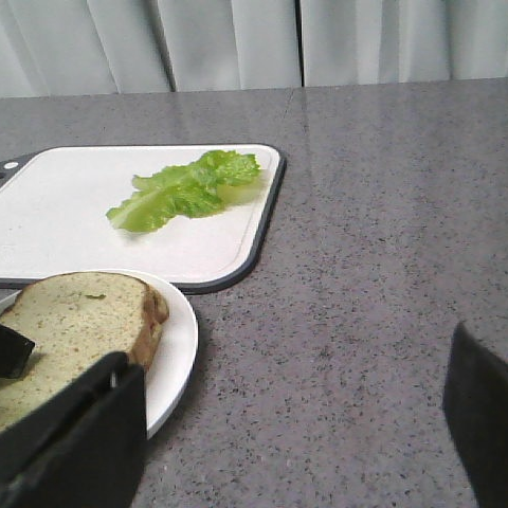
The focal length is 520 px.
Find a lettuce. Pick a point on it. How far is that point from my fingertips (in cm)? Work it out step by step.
Where the fingertips would meet: pixel (294, 384), depth ~ 11.7 cm
Lettuce: pixel (165, 195), depth ~ 50.3 cm
Forward = object depth - fingertip depth = 50.3 - 11.7 = 38.6 cm
Right of the fingertips ~ -11.5 cm
Down from the fingertips ~ -7.7 cm
Total distance = sqrt(forward**2 + right**2 + down**2) = sqrt(38.6**2 + (-11.5)**2 + (-7.7)**2) = 41.0 cm
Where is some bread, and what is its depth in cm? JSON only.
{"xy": [80, 316], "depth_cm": 34.8}
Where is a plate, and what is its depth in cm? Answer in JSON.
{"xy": [170, 369], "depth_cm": 33.9}
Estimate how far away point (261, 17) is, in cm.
69.5
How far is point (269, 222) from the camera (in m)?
0.484
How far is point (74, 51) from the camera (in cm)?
76.0
